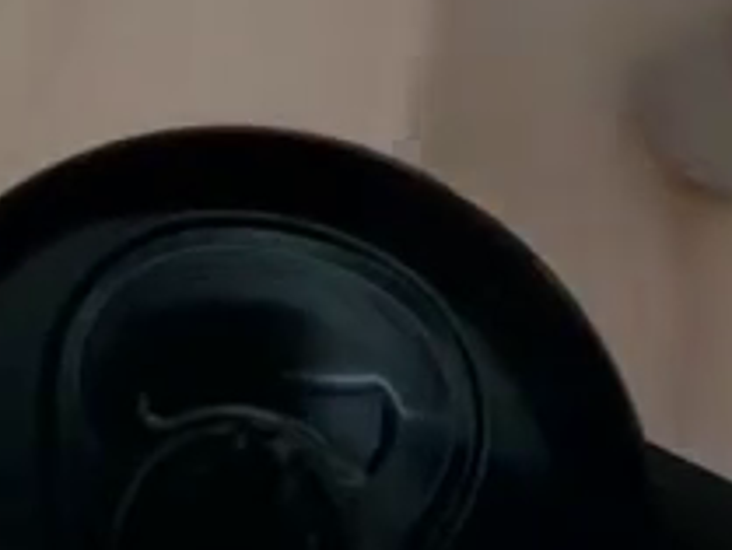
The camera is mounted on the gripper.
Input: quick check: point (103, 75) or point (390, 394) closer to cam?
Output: point (390, 394)
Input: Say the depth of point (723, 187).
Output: 43.4 cm
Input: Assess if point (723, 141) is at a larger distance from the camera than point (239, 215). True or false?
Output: true
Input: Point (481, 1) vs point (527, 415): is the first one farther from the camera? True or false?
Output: true
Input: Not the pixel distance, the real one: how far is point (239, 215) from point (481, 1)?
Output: 37.6 cm
